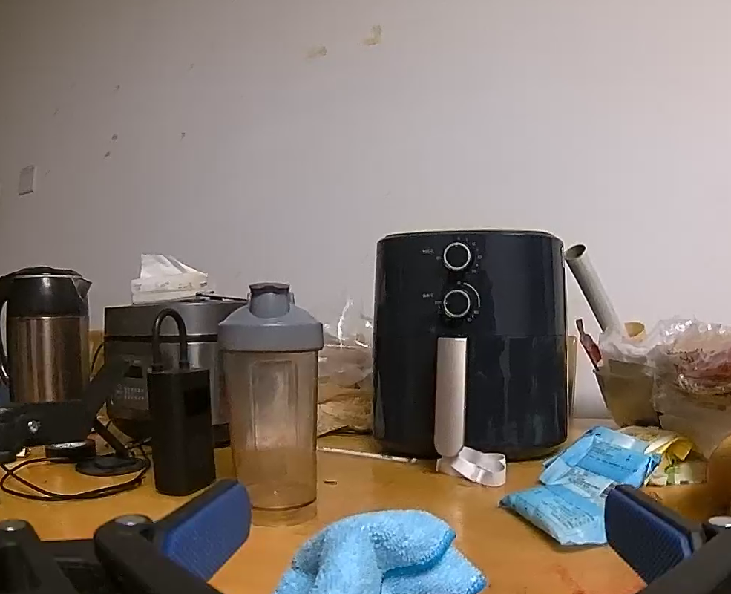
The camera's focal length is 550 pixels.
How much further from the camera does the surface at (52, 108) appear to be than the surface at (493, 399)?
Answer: Approximately 0.90 meters.
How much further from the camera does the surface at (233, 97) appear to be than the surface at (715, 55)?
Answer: Approximately 0.35 meters.
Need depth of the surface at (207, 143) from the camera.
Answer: Roughly 1.36 meters from the viewpoint.
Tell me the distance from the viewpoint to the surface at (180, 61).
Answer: Depth: 1.41 meters.
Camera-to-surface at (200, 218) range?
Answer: It's about 1.35 meters away.
